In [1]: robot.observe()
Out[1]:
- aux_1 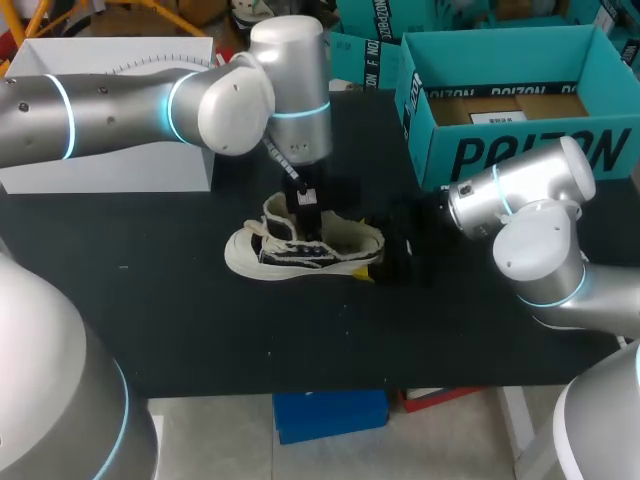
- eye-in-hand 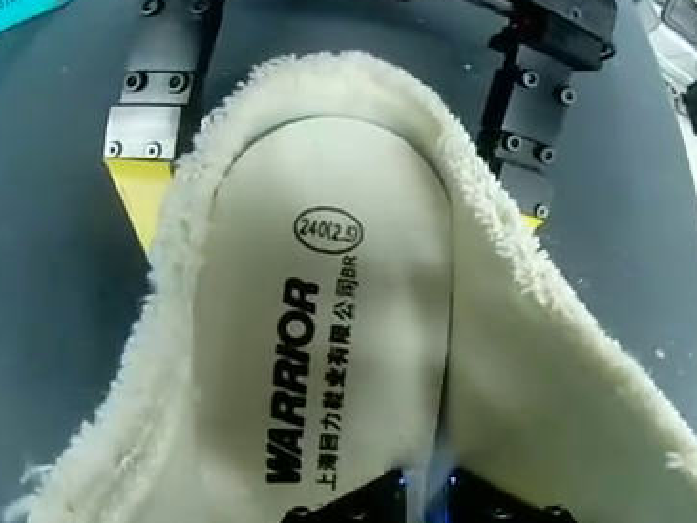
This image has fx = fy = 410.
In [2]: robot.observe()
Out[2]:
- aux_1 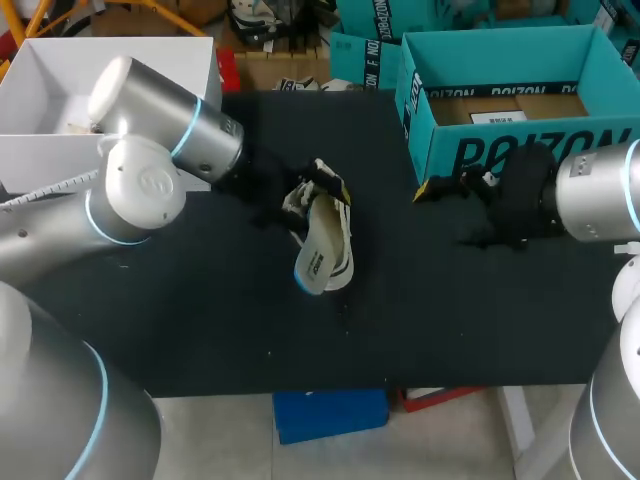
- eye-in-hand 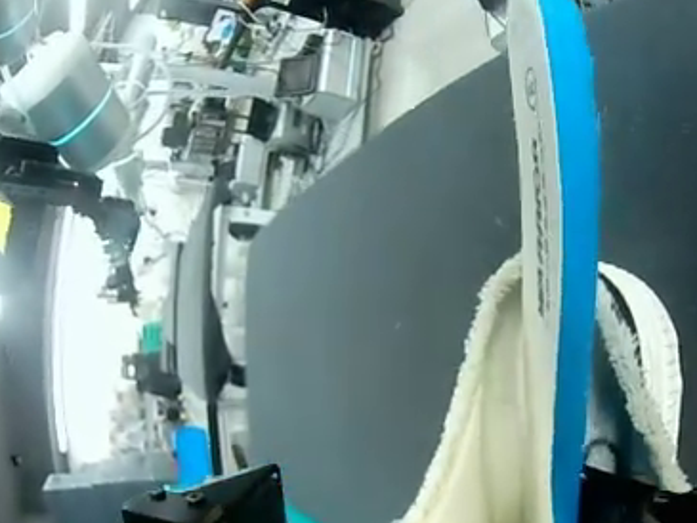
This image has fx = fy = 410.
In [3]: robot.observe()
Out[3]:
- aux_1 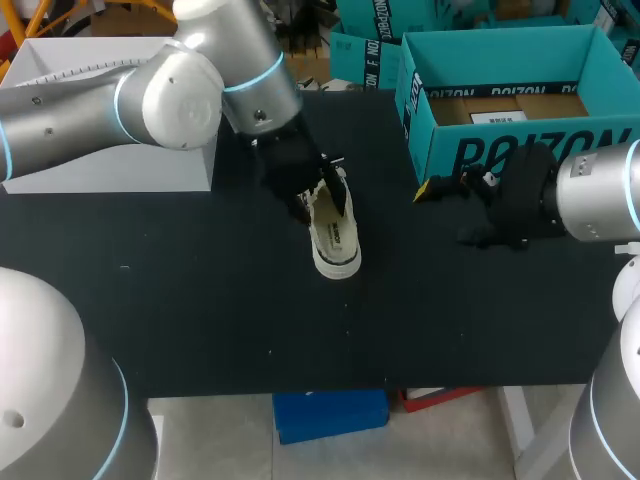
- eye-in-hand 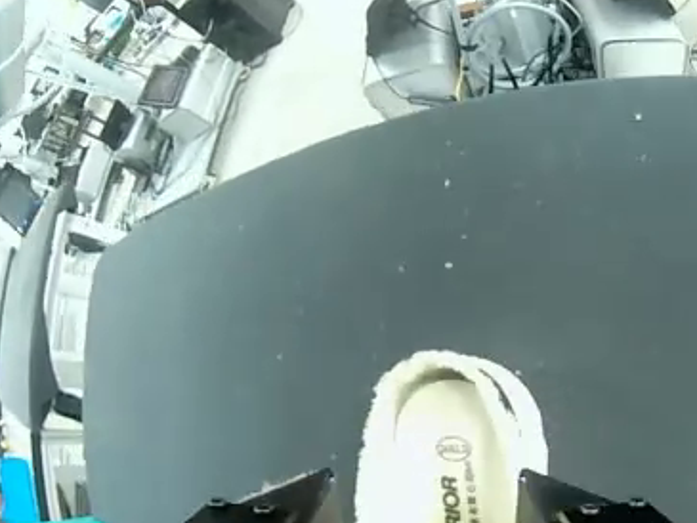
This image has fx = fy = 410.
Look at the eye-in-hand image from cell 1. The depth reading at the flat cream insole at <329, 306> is 99 mm.
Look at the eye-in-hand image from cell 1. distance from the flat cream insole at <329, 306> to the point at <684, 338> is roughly 180 mm
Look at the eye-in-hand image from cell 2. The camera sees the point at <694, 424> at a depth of 101 mm.
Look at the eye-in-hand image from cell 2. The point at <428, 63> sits 1549 mm from the camera.
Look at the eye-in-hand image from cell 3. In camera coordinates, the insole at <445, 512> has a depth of 156 mm.
